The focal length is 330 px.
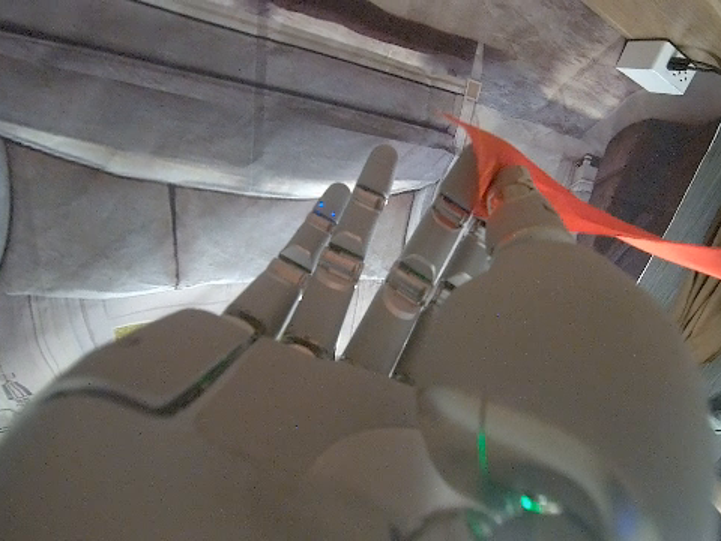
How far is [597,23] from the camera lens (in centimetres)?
58.5

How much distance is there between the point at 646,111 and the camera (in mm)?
741

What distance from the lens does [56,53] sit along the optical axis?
35.8cm

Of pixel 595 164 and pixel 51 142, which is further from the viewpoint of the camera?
pixel 595 164

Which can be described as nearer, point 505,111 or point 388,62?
point 388,62

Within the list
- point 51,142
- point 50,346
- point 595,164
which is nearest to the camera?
point 51,142

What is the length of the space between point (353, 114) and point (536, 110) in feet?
1.134

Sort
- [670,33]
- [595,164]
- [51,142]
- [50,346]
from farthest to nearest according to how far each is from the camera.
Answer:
[595,164] > [670,33] > [50,346] > [51,142]

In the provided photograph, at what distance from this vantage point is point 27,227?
407 millimetres

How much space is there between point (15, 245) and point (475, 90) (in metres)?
0.629

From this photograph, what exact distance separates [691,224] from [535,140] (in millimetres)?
1472

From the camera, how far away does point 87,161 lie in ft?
1.306

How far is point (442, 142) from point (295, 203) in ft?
0.796

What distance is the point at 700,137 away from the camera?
77.6 cm

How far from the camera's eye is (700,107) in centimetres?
73.9

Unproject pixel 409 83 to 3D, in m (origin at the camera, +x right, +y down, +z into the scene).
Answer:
(0.070, -0.242, 0.475)

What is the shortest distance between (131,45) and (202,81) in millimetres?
68

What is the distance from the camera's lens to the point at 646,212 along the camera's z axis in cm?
85.4

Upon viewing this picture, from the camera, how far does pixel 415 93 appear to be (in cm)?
48.3

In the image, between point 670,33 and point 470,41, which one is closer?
point 470,41

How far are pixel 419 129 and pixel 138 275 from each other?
1.404 feet

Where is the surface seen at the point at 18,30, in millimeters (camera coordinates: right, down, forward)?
(-324, -210, 343)

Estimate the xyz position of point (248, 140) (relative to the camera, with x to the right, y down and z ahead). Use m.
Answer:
(-0.139, -0.149, 0.432)
